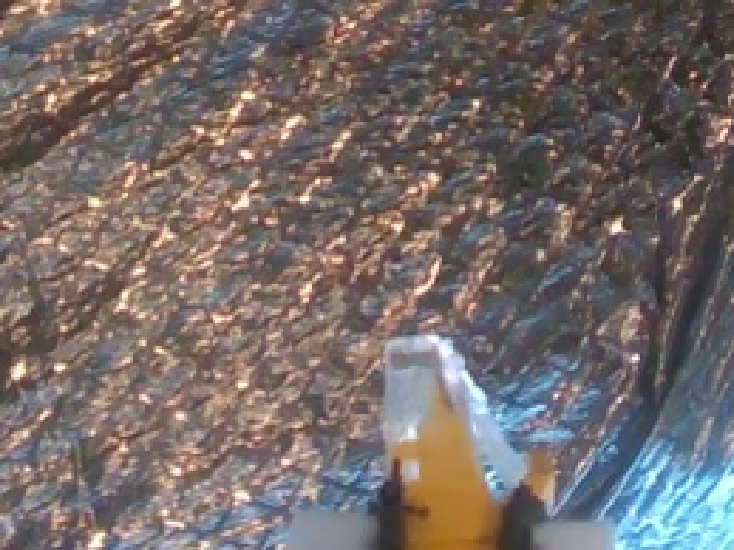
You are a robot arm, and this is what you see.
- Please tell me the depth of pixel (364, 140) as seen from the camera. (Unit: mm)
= 305
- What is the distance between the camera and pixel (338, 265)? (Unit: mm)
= 312
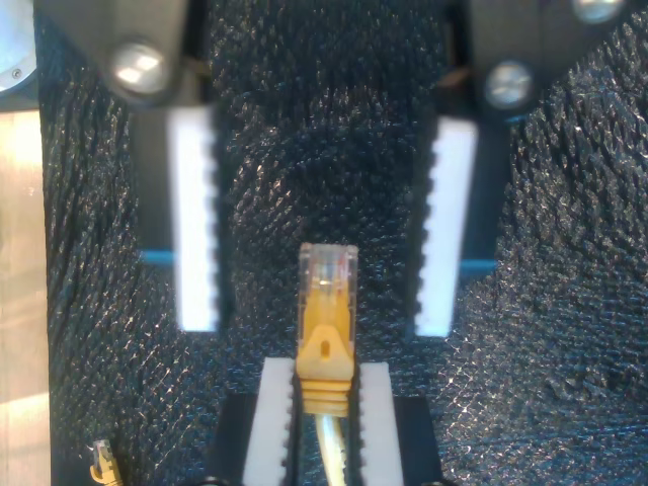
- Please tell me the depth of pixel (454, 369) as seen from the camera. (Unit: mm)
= 400
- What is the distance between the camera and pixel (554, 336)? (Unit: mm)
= 395
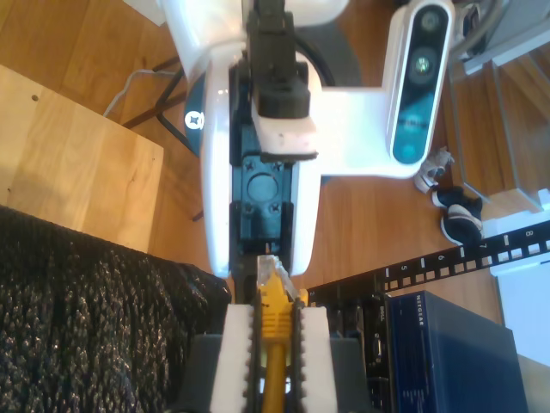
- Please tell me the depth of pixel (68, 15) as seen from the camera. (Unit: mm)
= 1728
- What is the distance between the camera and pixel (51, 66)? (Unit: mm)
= 1627
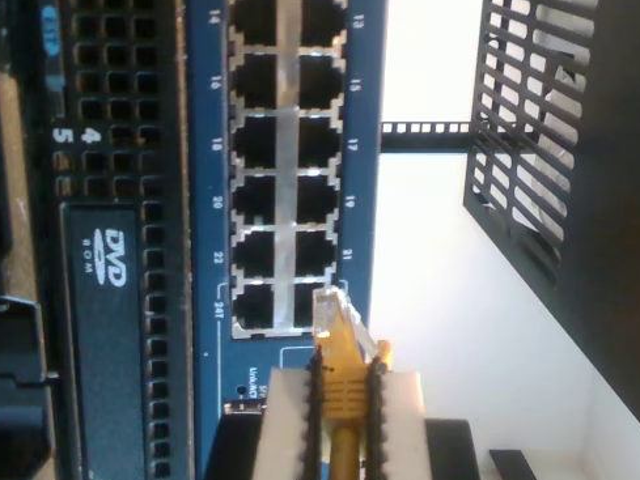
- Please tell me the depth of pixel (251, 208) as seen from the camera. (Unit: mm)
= 192
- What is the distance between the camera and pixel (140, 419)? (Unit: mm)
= 197
